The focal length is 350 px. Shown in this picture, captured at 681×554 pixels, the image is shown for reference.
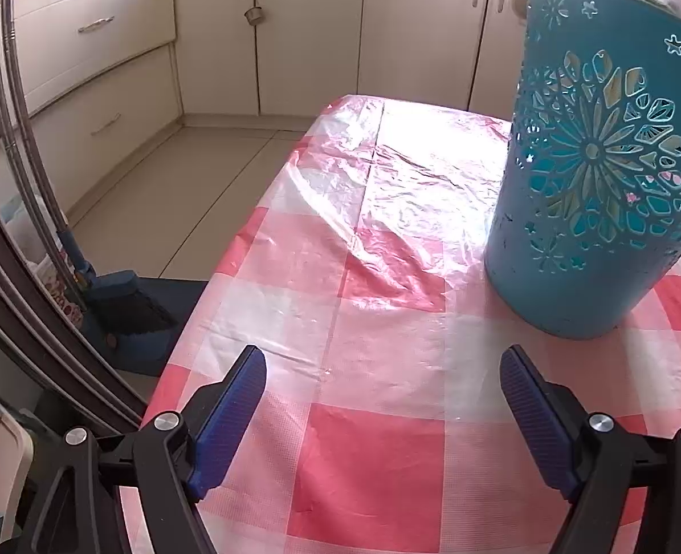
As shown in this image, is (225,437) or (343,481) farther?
(343,481)

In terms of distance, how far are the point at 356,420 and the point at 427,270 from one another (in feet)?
0.309

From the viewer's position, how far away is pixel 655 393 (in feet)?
0.412

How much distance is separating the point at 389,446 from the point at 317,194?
0.541ft

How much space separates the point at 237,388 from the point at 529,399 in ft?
0.284

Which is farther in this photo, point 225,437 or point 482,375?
point 482,375

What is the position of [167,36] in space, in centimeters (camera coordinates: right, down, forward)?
(-66.7, -85.3, 94.9)

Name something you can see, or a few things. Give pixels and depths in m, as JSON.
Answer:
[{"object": "basket", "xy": [612, 182], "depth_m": 0.094}]

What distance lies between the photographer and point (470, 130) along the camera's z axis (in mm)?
314

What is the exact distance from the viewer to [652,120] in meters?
0.069

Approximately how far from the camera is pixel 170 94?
1134 mm

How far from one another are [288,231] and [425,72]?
1000mm

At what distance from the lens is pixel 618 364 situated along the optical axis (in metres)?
0.142

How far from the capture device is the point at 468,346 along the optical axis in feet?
0.514

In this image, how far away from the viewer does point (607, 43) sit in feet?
0.219

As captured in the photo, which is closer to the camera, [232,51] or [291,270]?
[291,270]

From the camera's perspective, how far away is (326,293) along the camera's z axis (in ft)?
0.583

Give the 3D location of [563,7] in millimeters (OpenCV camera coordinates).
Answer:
(72, -90, 73)
